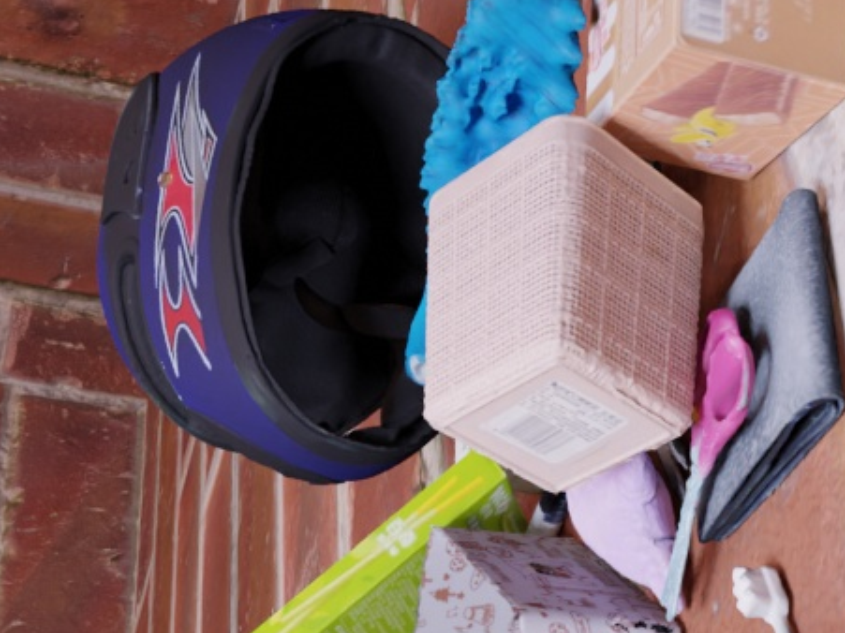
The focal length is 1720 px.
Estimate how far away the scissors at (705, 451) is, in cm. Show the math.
Edges: (729, 308), (679, 615)
True size parallel to the image plane ≈ 12.6 cm
Size in the image = sqrt((729 - 679)^2 + (615 - 308)^2) = 311 px
Distance = focal length * true size / size in the image = 1720 * 12.6 / 311 = 69.7 cm
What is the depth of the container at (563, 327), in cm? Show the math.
Edges: (563, 116), (563, 491)
True size parallel to the image plane ≈ 15.0 cm
Size in the image = 491 - 116 = 375 px
Distance = focal length * true size / size in the image = 1720 * 15.0 / 375 = 68.8 cm
